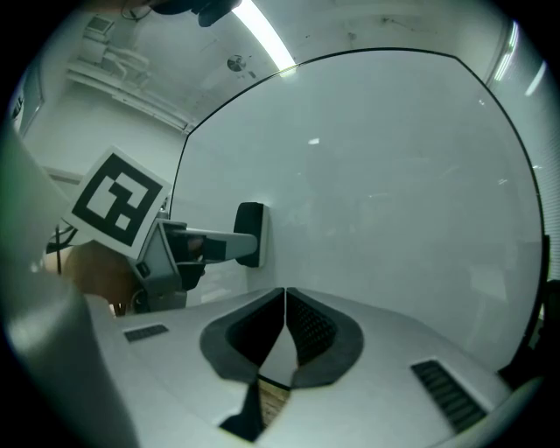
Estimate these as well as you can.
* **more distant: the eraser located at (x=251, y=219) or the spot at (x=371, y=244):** eraser located at (x=251, y=219)
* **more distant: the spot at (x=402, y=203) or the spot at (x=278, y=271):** spot at (x=278, y=271)
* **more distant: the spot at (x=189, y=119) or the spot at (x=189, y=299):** spot at (x=189, y=119)
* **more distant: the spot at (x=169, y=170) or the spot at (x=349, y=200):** spot at (x=169, y=170)
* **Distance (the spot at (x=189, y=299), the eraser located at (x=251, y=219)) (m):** 0.391
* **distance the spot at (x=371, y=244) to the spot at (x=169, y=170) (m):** 2.462
